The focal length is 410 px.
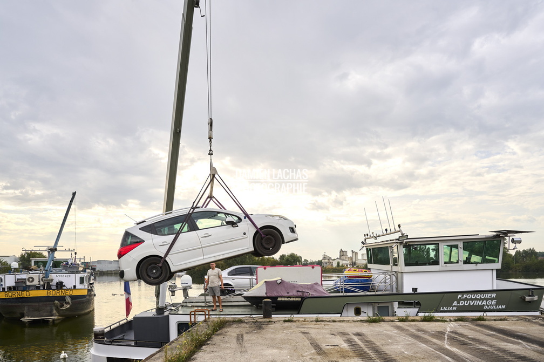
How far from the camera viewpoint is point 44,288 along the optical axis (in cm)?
3297

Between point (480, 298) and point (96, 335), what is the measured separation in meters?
12.2

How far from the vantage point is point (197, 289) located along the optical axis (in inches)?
1998

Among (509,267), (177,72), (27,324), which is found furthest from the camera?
(509,267)

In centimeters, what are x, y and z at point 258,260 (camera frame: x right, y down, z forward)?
(-182, 1099, 5653)

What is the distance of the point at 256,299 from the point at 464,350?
6433 millimetres

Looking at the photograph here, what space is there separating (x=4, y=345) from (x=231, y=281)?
49.4 feet

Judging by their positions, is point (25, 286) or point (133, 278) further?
point (25, 286)

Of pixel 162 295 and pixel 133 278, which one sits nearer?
pixel 133 278

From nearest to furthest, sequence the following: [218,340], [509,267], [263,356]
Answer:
[263,356], [218,340], [509,267]

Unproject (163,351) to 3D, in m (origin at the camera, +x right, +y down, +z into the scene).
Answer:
(-2.01, 3.16, 7.61)

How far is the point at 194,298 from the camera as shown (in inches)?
566

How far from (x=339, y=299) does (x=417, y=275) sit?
3297 millimetres

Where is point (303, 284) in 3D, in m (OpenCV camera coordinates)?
(1.03, 3.38, 13.46)

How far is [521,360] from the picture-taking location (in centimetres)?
657

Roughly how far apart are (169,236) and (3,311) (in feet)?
97.5

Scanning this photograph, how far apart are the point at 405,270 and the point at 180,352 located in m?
9.44

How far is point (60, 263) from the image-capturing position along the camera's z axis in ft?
153

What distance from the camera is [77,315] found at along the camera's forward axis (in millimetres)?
33031

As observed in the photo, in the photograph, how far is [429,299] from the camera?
1301 centimetres

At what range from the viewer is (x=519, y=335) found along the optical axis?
27.9 feet

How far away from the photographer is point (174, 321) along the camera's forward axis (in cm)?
1257

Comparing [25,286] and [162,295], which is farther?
[25,286]
